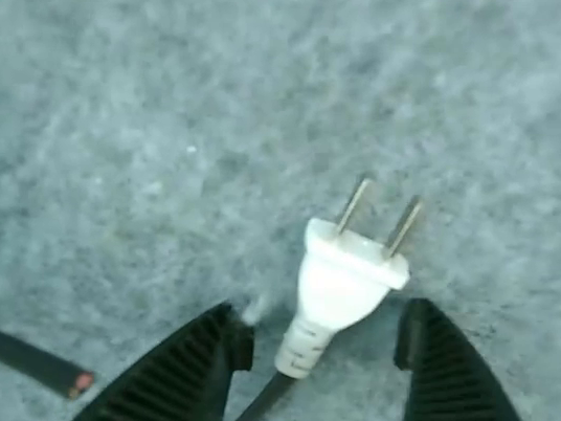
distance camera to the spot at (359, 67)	0.092 m
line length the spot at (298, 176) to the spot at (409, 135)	0.025 m
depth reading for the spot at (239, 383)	0.128 m
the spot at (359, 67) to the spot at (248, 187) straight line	0.034 m
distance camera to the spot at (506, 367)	0.118 m
